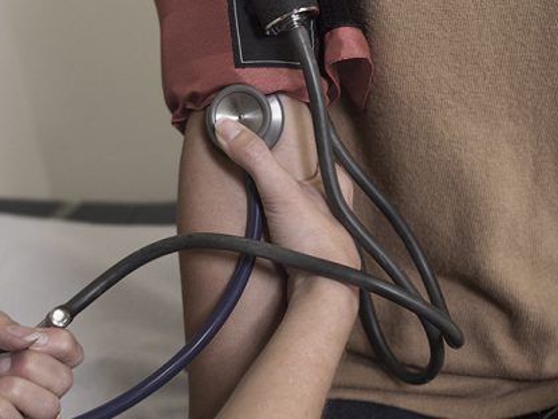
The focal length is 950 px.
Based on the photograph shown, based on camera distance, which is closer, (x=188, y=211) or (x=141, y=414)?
(x=188, y=211)

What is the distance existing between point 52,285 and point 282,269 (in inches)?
23.9

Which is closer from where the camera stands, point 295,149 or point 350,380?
point 295,149

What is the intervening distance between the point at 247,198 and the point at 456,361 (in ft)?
0.88

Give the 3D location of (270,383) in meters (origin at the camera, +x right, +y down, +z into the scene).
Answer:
(-0.01, 0.12, 0.64)

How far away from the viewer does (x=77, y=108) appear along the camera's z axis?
1.57m

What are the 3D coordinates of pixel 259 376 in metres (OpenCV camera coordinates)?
(-0.01, 0.11, 0.64)

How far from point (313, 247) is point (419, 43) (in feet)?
0.66

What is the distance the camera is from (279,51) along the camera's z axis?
719mm

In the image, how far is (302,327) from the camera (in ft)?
2.20

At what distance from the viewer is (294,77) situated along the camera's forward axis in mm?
720

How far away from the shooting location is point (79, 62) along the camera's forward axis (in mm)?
1499

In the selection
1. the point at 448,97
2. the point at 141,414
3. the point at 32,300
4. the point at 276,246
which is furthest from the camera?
the point at 32,300

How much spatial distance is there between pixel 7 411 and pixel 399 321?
38 cm

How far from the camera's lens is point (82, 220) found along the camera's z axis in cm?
153

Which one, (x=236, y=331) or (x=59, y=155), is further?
(x=59, y=155)

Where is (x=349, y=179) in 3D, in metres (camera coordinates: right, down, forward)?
(0.06, -0.02, 0.77)

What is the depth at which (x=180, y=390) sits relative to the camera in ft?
3.53

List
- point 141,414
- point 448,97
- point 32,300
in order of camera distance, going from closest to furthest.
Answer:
point 448,97
point 141,414
point 32,300

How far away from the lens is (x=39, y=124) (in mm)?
1595

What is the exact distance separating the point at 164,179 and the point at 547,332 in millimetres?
899

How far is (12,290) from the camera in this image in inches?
49.9
